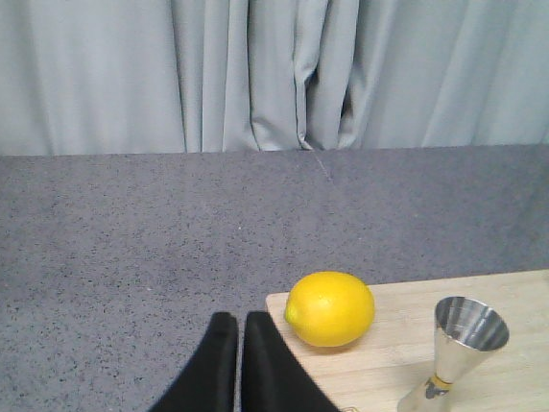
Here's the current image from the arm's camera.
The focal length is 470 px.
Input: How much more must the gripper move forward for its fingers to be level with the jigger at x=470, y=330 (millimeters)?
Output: 177 mm or so.
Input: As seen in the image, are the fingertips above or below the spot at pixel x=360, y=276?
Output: The fingertips appear below the spot at pixel x=360, y=276 in the image.
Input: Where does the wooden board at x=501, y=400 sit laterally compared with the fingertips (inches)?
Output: Just about 8.8 in to the right.
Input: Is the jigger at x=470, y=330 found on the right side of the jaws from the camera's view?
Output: yes
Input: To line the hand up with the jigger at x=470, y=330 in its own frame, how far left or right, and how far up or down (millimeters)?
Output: The gripper should go 159 mm to the right and 119 mm down.
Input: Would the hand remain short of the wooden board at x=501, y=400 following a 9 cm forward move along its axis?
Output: yes
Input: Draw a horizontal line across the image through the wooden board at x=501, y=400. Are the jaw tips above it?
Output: Yes.
